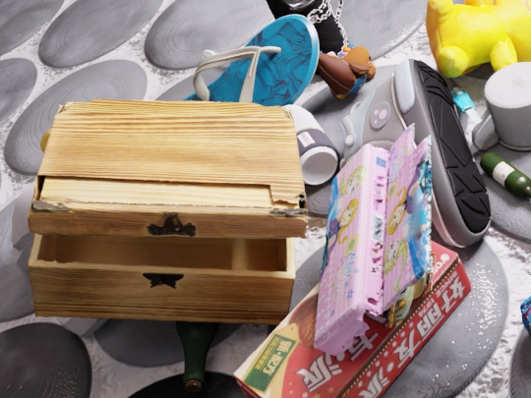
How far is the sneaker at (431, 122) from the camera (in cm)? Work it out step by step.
Edges: (353, 106), (483, 235)
Real size across the line of sight ≈ 21.4 cm
Size in pixels = √((483 − 353)² + (235 − 106)²) = 183 px
Focal length ≈ 900 px
Depth = focal length × real size / size in pixels = 900 × 21.4 / 183 = 105.2 cm
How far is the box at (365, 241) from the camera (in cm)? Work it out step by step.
Edges: (367, 144), (342, 356)
Real size across the line of sight ≈ 21.0 cm
Size in pixels = √((367 − 342)² + (356 − 144)²) = 213 px
Depth = focal length × real size / size in pixels = 900 × 21.0 / 213 = 88.7 cm
